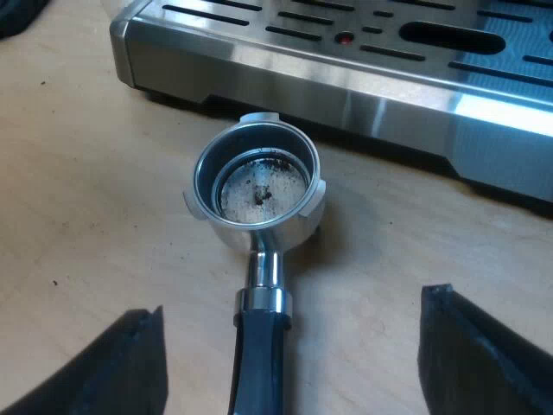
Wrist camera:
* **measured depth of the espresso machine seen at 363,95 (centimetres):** 28.1
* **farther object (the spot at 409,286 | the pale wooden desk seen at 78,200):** pale wooden desk seen at 78,200
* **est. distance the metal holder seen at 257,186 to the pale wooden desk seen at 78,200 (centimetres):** 14.1
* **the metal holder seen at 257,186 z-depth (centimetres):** 25.9
